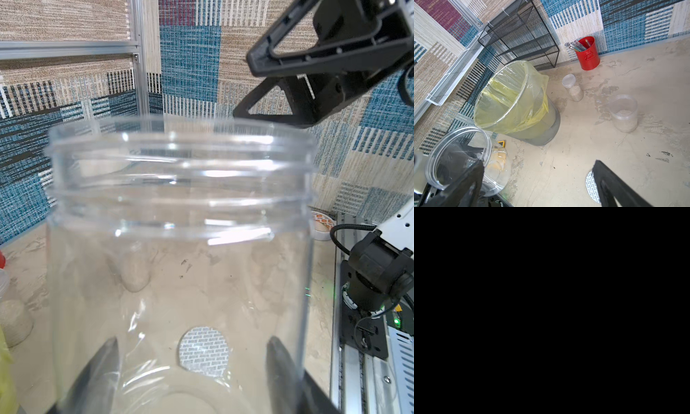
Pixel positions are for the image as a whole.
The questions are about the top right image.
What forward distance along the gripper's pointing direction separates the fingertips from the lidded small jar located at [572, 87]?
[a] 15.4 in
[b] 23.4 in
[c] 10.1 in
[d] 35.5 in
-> a
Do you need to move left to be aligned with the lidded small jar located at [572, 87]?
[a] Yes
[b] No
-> b
